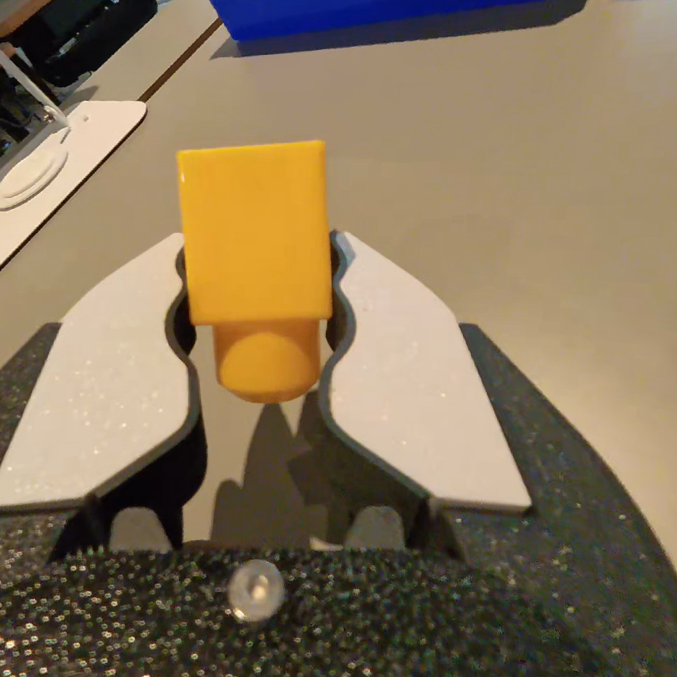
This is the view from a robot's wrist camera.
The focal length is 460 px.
pixel (25, 11) observed depth ... 116.1 centimeters
nearest to cam (pixel (525, 147)|pixel (271, 482)) ... Pixel (271, 482)
sensor-to-pixel (106, 306) distance ... 9.1 centimeters
more remote of pixel (468, 137) and pixel (45, 411) ... Pixel (468, 137)
